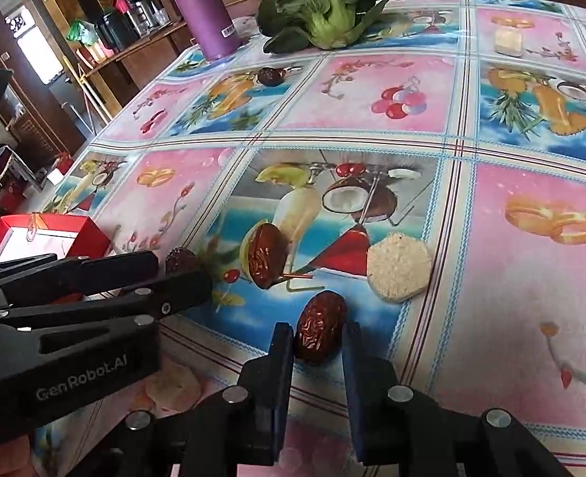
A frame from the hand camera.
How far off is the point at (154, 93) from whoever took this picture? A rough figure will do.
Around 415 millimeters
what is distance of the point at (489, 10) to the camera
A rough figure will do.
Around 270 millimeters
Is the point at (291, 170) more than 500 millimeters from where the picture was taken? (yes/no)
No
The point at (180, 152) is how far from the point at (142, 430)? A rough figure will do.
Around 253 millimeters
